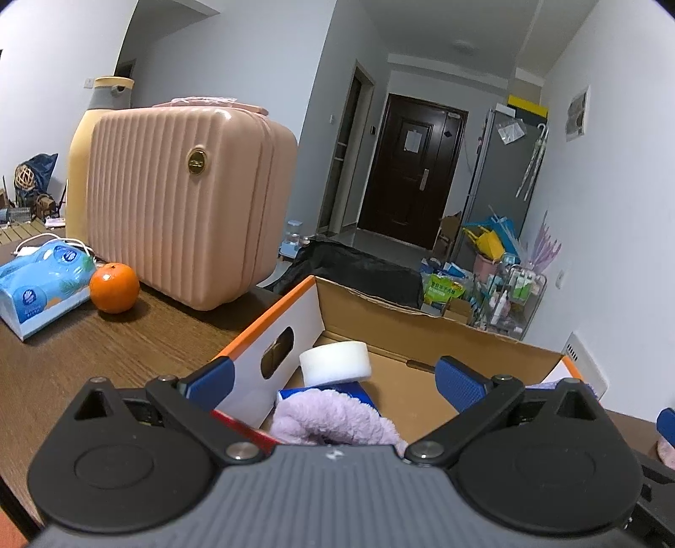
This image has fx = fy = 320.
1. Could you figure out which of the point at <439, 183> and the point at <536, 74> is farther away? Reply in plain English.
Between the point at <536, 74> and the point at <439, 183>, the one that lies farther from the camera is the point at <439, 183>.
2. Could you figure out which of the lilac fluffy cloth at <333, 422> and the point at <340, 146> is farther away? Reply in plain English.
Between the point at <340, 146> and the lilac fluffy cloth at <333, 422>, the one that lies farther from the camera is the point at <340, 146>.
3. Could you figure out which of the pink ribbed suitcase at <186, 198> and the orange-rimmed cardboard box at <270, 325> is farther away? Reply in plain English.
Between the orange-rimmed cardboard box at <270, 325> and the pink ribbed suitcase at <186, 198>, the one that lies farther from the camera is the pink ribbed suitcase.
